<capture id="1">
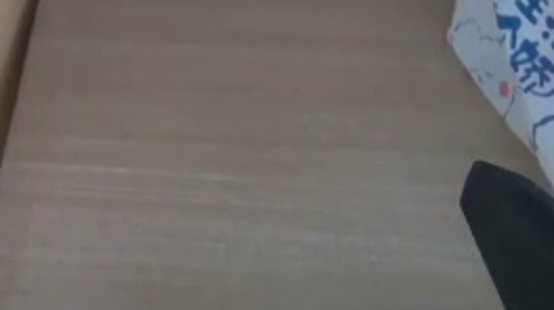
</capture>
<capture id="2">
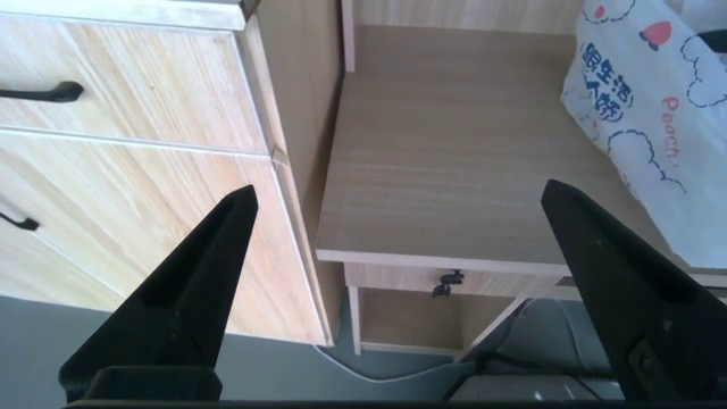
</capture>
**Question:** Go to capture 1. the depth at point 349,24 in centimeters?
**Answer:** approx. 59.6 cm

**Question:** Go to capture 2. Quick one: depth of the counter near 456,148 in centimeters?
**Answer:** approx. 50.2 cm

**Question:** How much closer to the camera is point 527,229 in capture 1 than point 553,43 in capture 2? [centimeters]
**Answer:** 52.1 cm

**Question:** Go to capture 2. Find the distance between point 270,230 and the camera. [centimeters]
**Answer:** approx. 47.0 cm

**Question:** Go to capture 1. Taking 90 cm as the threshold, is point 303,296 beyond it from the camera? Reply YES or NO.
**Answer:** NO

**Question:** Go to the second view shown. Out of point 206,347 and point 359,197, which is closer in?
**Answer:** point 206,347

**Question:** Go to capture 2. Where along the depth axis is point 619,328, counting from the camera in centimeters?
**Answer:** approx. 9.2 cm

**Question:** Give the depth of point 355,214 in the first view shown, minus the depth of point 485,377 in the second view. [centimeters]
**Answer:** -49.7 cm

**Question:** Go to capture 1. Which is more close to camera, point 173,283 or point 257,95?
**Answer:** point 173,283

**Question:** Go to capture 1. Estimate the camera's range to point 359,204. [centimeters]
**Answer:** approx. 47.9 cm

